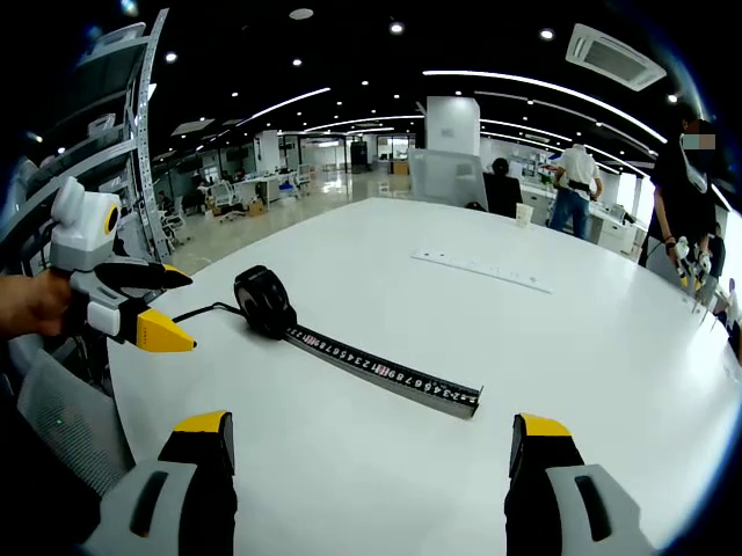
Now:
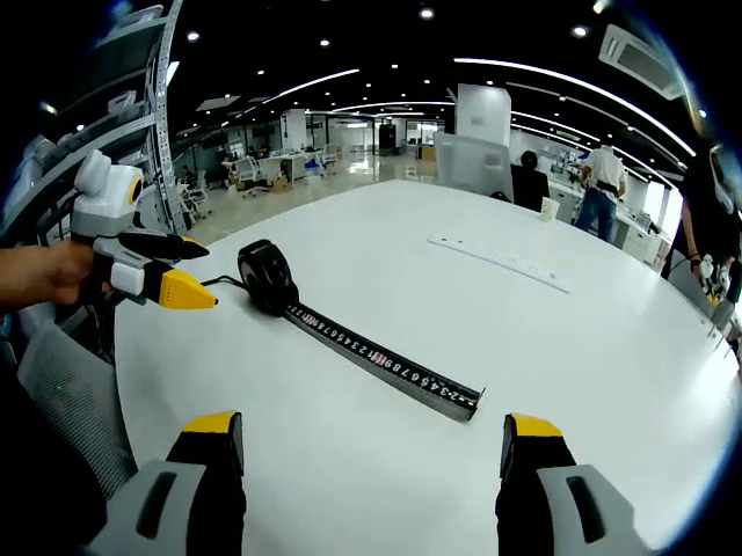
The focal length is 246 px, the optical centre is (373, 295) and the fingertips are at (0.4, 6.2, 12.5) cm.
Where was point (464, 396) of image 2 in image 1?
[465, 395]
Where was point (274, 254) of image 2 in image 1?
[272, 279]
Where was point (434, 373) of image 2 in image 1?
[435, 378]
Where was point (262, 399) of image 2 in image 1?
[263, 418]
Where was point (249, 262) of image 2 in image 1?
[247, 288]
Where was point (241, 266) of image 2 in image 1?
[238, 293]
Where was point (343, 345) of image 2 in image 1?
[346, 361]
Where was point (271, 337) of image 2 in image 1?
[272, 359]
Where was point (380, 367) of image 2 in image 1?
[385, 378]
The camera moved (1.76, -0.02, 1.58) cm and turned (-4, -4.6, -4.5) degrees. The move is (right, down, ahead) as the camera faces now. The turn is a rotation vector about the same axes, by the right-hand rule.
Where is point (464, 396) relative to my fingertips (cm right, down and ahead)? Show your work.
Same point in image 1: (465, 395)
Lens distortion: large, but it has little effect on this depth
With the camera's turn undone = (465, 395) rotated by (4, 4.6, 4.5) degrees = (478, 386)
Disparity in x = 478 - 464 = 14 px
Pixels from centre = 478 - 373 = 105 px
Depth = (focal length · move right - pixels from centre · move ahead) / disparity = (246 · 1.76 - 105 · 1.58) / 14 = (432.96 - 165.9) / 14 = 267.06 / 14 = 19.1 cm
Right of the camera ≈ 7.9 cm
Down from the camera ≈ 8.7 cm
From the fingertips = (right, down, depth) - fingertips = (7.9, 8.7, 19.1) - (0.4, 6.2, 12.5) = (7.5, 2.5, 6.6) cm
Between the fingers? no
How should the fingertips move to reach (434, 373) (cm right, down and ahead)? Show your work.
Same point in image 1: (435, 378)
Lens distortion: small
With the camera's turn undone = (435, 378) rotated by (4, 4.6, 4.5) degrees = (449, 366)
Disparity in x = 449 - 434 = 15 px
Pixels from centre = 449 - 373 = 76 px
Depth = (focal length · move right - pixels from centre · move ahead) / disparity = (246 · 1.76 - 76 · 1.58) / 15 = (432.96 - 120.08) / 15 = 312.88 / 15 = 20.9 cm
Right of the camera ≈ 5.5 cm
Down from the camera ≈ 7.0 cm
From the fingertips = (right, down, depth) - fingertips = (5.5, 7.0, 20.9) - (0.4, 6.2, 12.5) = (5.1, 0.8, 8.4) cm
Between the fingers? no
